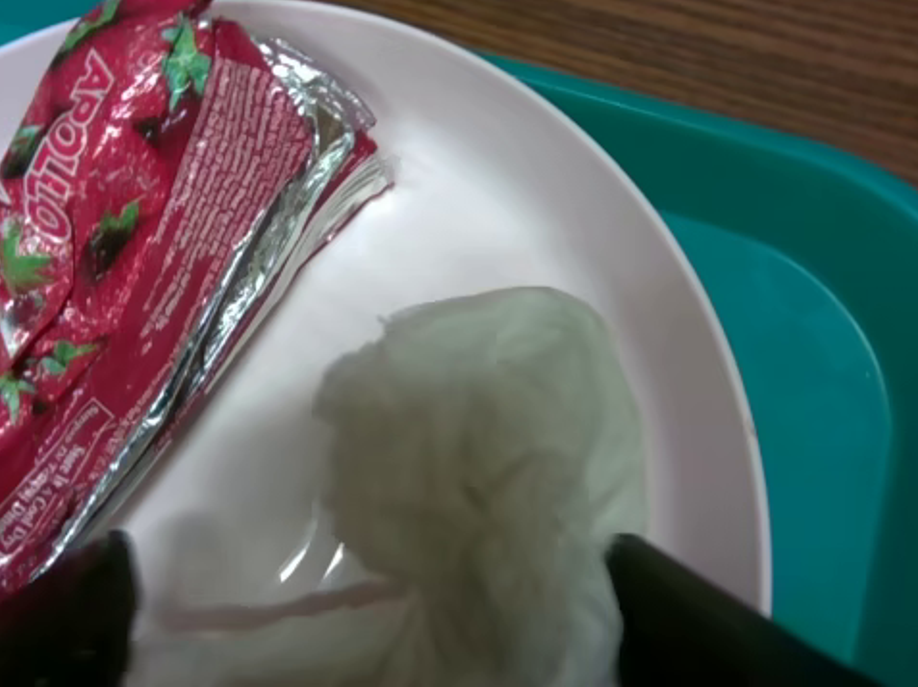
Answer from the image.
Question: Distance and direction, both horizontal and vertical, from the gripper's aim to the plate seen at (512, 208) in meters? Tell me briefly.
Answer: Jog 0.027 m right and 0.045 m up.

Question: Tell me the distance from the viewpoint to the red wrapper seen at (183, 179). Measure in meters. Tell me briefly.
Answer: That's 0.102 m.

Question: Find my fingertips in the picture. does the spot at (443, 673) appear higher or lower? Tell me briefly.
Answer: The spot at (443, 673) is lower in the picture.

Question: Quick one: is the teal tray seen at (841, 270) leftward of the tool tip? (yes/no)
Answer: No.

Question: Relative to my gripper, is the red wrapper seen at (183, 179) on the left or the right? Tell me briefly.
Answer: Looks like left.

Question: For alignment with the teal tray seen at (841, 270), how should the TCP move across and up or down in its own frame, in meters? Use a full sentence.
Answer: It's 0.089 m right and 0.034 m up in the gripper's frame.

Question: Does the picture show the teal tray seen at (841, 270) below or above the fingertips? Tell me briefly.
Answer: In the picture, the teal tray seen at (841, 270) is above the fingertips.

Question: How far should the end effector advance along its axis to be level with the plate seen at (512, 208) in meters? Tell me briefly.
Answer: Close to 0.044 m.

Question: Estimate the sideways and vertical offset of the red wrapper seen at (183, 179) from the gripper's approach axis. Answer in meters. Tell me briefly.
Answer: Shift 0.030 m left and 0.052 m up.

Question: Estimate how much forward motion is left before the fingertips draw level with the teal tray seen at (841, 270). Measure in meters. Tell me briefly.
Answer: The teal tray seen at (841, 270): 0.041 m.

